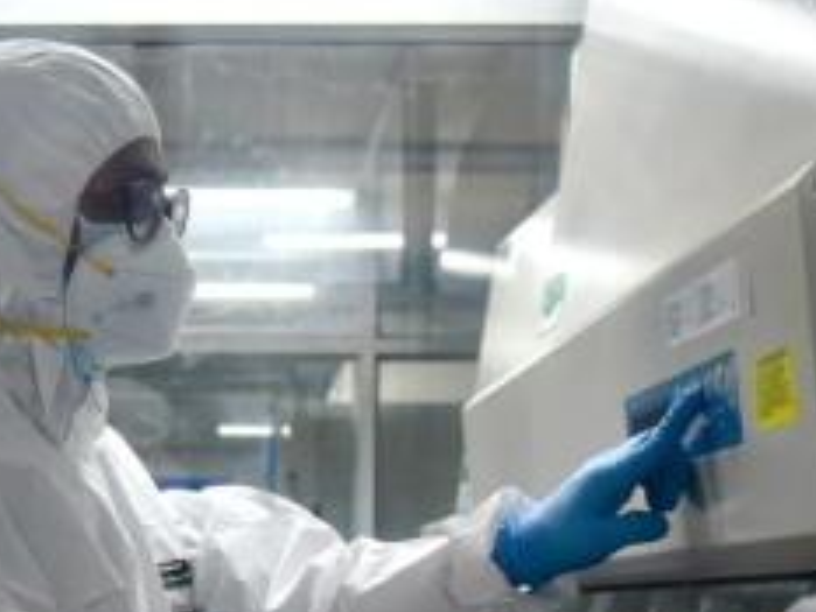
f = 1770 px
**The face mask at (131,295) — how wide is it in reality? Answer in meters. Just the number.**
0.11

